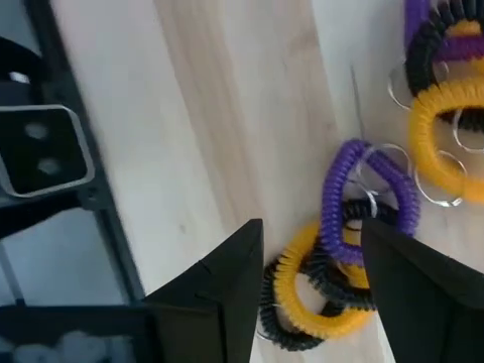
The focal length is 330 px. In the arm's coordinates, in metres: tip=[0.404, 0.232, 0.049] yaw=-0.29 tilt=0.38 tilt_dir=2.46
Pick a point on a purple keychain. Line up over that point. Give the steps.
Purple keychain: at (345, 206)
Going straight down, the gripper lands at: (342, 205)
Offset right in the picture ≈ 0.001 m
Offset up in the picture ≈ -0.002 m
Picture right, in the arm's axes = (cos(yaw), sin(yaw)) = (cos(-0.29), sin(-0.29)) = (0.958, -0.286)
Picture up, in the arm's axes = (-sin(yaw), cos(yaw)) = (0.286, 0.958)
Move = offset right · picture right + offset up · picture up = 0.001 · (0.958, -0.286) + (-0.002) · (0.286, 0.958) = (0.000, -0.002) m
Goal = tip + move = (0.404, 0.232) + (0.000, -0.002) = (0.404, 0.230) m
Distance to move = √(0.000² + (-0.002)²) = 0.002 m
Lined up already (within 0.02 m)? 0.002 < 0.02, so yes
